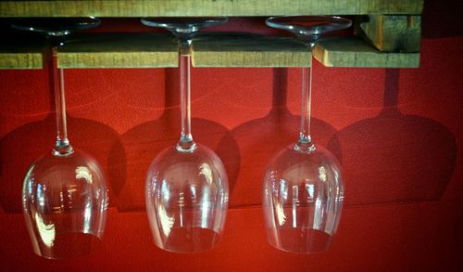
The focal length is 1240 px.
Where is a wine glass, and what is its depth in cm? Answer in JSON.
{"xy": [62, 172], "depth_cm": 109.2}
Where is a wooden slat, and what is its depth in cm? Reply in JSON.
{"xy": [119, 51], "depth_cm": 104.0}
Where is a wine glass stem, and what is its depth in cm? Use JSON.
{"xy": [185, 97], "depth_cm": 109.6}
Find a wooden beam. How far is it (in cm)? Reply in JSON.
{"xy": [249, 51], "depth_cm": 105.0}
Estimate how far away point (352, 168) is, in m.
1.257
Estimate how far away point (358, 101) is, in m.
1.230
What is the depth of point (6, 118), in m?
1.179
